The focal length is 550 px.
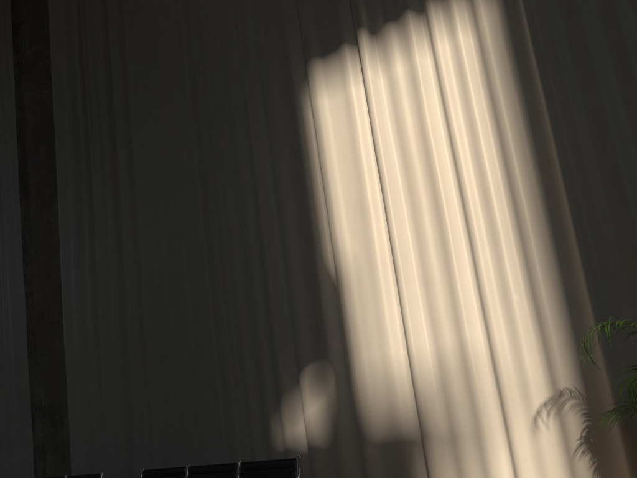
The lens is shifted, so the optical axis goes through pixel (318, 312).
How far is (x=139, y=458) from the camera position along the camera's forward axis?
6.29 m

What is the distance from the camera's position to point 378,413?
4645 mm

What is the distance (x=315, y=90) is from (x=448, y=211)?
184cm

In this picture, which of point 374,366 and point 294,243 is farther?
point 294,243

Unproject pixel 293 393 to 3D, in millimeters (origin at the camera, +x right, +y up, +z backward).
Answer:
(-239, -759, -5185)

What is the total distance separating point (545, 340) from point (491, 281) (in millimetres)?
599

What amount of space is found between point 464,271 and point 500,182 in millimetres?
741

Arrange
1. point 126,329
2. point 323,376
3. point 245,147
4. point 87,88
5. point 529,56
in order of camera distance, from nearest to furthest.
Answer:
1. point 529,56
2. point 323,376
3. point 245,147
4. point 126,329
5. point 87,88

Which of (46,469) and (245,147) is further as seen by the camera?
(46,469)

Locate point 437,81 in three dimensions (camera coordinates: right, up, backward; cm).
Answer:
(101, 196, -462)

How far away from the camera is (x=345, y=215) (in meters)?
4.96

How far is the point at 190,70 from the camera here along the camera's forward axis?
6.15 m

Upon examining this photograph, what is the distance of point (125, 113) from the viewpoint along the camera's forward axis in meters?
6.72

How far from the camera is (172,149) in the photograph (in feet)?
20.6

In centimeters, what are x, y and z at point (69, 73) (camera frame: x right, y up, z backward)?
(-340, 328, -747)

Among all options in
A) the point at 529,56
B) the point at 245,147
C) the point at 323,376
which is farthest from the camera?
the point at 245,147

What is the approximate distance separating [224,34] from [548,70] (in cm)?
347

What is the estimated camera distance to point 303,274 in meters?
5.17

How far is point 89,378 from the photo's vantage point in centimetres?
685

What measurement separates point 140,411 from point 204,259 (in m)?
1.95

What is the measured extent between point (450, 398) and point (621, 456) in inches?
48.0

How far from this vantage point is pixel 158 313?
619cm

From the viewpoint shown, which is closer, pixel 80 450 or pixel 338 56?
pixel 338 56
